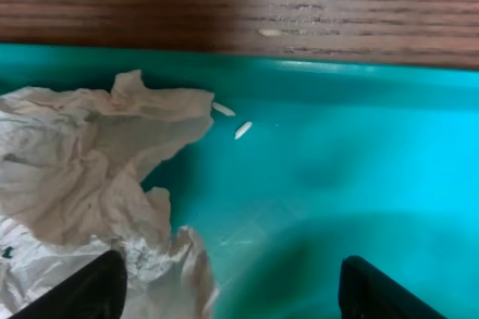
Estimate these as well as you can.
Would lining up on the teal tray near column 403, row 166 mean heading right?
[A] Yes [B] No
A
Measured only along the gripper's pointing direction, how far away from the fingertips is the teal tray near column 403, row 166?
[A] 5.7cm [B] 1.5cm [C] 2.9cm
C
